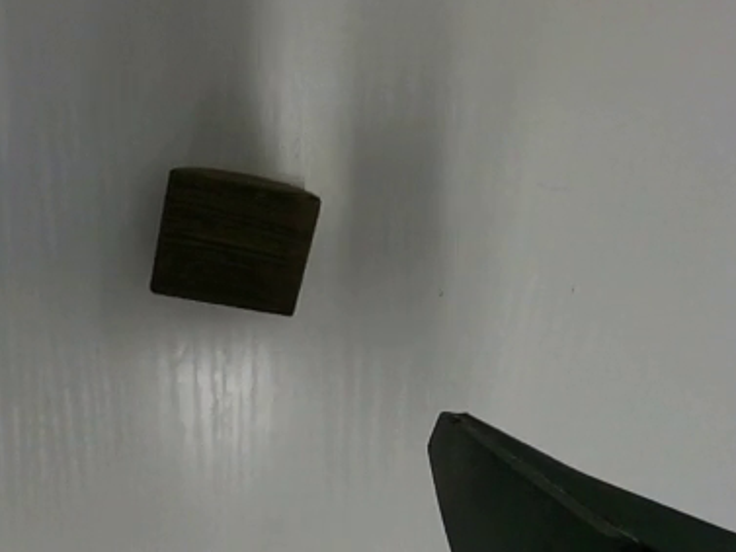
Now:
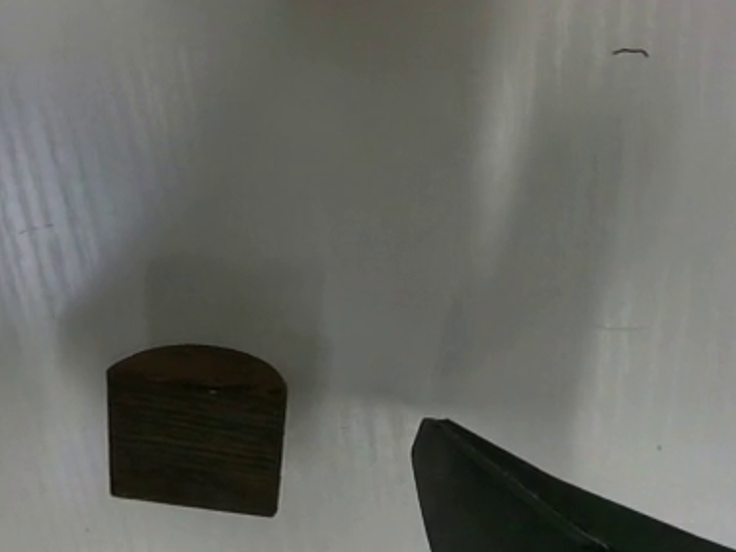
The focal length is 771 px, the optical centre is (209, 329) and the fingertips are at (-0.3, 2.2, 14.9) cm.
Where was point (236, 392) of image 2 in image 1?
[279, 197]
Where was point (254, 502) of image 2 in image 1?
[278, 299]
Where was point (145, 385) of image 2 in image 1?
[202, 183]
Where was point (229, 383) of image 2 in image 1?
[273, 189]
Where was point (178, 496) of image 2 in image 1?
[211, 293]
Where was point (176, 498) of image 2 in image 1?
[208, 295]
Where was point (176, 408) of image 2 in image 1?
[225, 208]
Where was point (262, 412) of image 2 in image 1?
[299, 215]
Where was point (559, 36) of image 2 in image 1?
out of view
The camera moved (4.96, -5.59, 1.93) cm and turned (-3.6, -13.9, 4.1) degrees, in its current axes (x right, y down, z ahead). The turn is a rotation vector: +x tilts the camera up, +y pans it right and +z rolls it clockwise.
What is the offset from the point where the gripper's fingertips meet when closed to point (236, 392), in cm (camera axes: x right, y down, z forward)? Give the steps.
Match in image 1: (279, 197)
Lens distortion: small
With the camera's turn undone = (279, 197) rotated by (3.6, 13.9, -4.1) degrees = (466, 126)
Disparity in y = 126 − 392 = -266 px
Pixels from centre = 126 − 329 = -203 px
Depth = (focal length × move down − pixels from centre × move ahead) ÷ disparity = (771 × (-5.59) − (-203) × 1.93) ÷ (-266) = (-4309.89 − (-391.79)) ÷ (-266) = -3918.1 ÷ (-266) = 14.7 cm
Right of the camera = (x − centre x) × depth ÷ focal length = (236 − 209) × 14.7 ÷ 771 = 0.5 cm
Down from the camera = (y − centre y) × depth ÷ focal length = (392 − 329) × 14.7 ÷ 771 = 1.2 cm
From the fingertips = (right, down, depth) − fingertips = (0.5, 1.2, 14.7) − (-0.3, 2.2, 14.9) = (0.8, -1.0, -0.2) cm
Between the fingers? maybe
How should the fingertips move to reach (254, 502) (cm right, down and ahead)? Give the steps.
Match in image 1: (278, 299)
Lens distortion: small
With the camera's turn undone = (278, 299) rotated by (3.6, 13.9, -4.1) degrees = (471, 235)
Disparity in y = 235 − 502 = -267 px
Pixels from centre = 235 − 329 = -94 px
Depth = (focal length × move down − pixels from centre × move ahead) ÷ disparity = (771 × (-5.59) − (-94) × 1.93) ÷ (-267) = (-4309.89 − (-181.42)) ÷ (-267) = -4128.47 ÷ (-267) = 15.5 cm
Right of the camera = (x − centre x) × depth ÷ focal length = (254 − 209) × 15.5 ÷ 771 = 0.9 cm
Down from the camera = (y − centre y) × depth ÷ focal length = (502 − 329) × 15.5 ÷ 771 = 3.5 cm
From the fingertips = (right, down, depth) − fingertips = (0.9, 3.5, 15.5) − (-0.3, 2.2, 14.9) = (1.2, 1.3, 0.6) cm
Between the fingers? maybe
